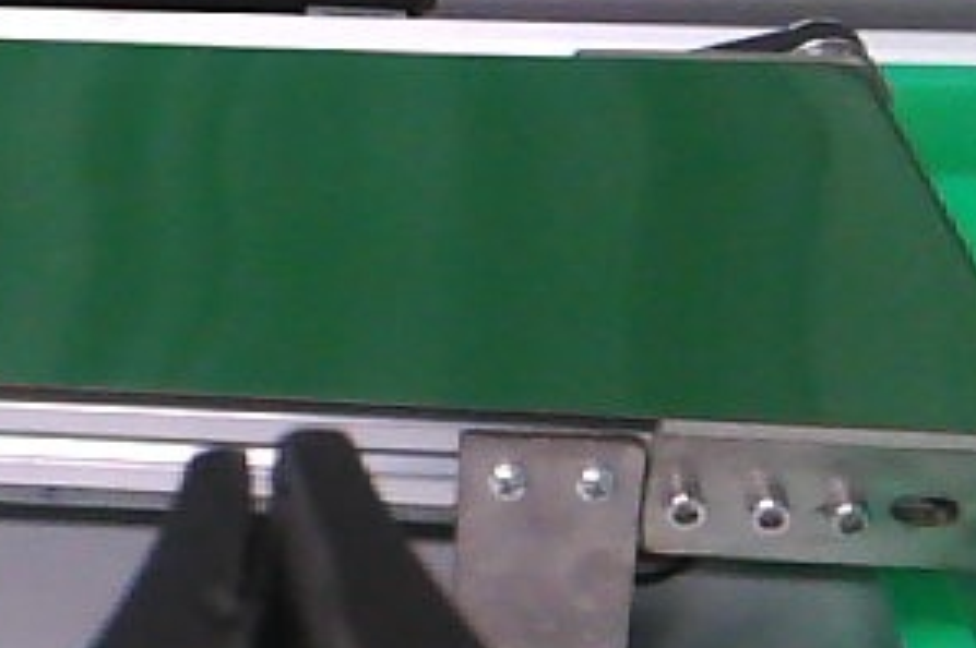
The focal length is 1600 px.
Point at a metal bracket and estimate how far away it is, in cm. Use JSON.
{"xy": [551, 502], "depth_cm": 29.2}
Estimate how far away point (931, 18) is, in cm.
57.1
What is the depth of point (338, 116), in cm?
38.8
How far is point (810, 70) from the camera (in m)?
0.404
